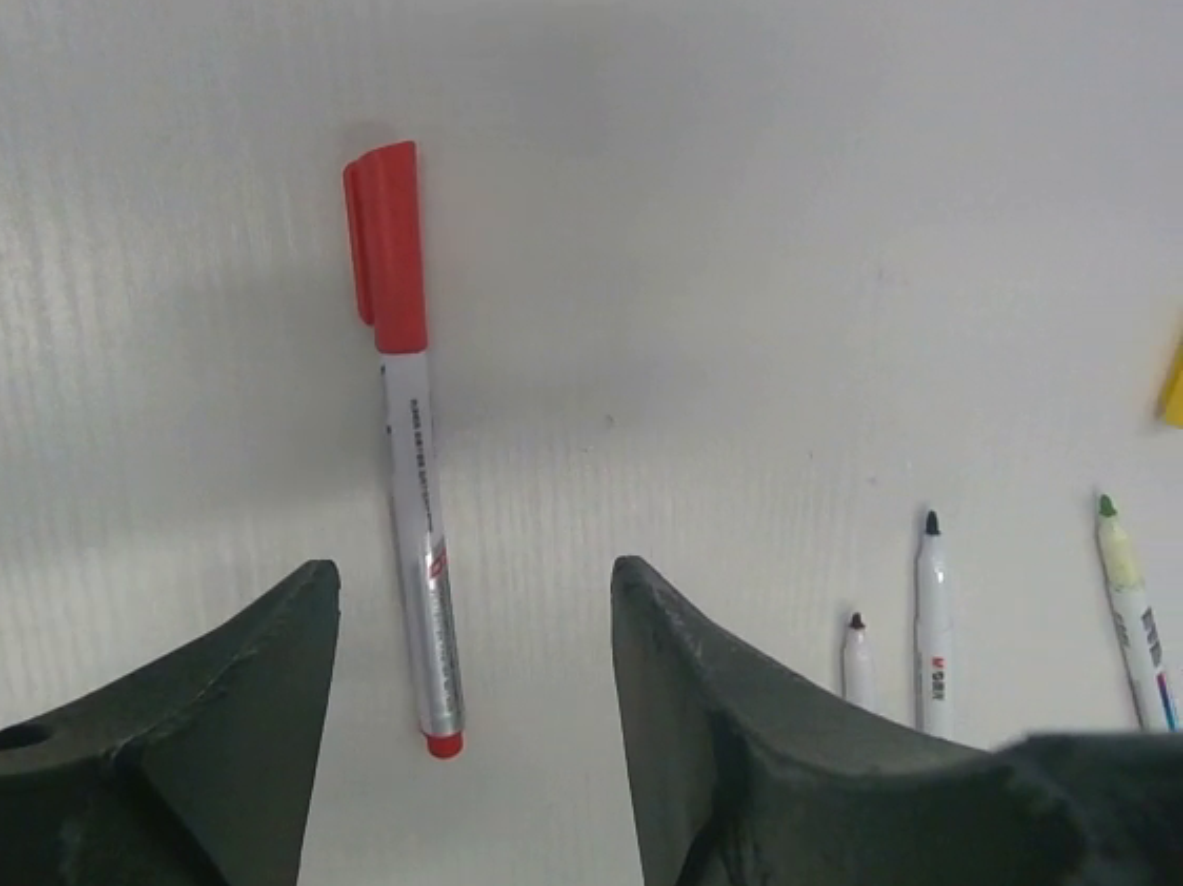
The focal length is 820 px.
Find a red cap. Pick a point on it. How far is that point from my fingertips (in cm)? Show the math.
Where the fingertips would meet: pixel (474, 574), depth ≈ 14.8 cm
Red cap: pixel (379, 177), depth ≈ 15.9 cm
Forward = object depth - fingertip depth = 15.9 - 14.8 = 1.1 cm
Right of the fingertips ≈ -1.9 cm
Down from the fingertips ≈ -7.5 cm
Total distance = sqrt(forward^2 + right^2 + down^2) = sqrt(1.1^2 + (-1.9)^2 + (-7.5)^2) = 7.8 cm
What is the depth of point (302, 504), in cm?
17.9
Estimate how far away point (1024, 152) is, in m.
0.21
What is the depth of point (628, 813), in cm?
22.9
